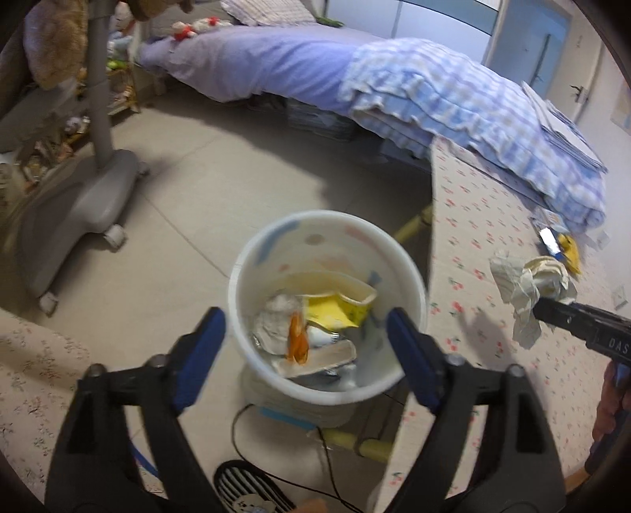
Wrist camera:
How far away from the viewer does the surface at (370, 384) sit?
6.9 in.
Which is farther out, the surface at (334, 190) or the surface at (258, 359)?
The surface at (334, 190).
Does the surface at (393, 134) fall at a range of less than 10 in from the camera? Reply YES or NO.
NO.
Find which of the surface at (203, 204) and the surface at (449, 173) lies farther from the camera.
The surface at (203, 204).
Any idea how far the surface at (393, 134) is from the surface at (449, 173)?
10.2 in.
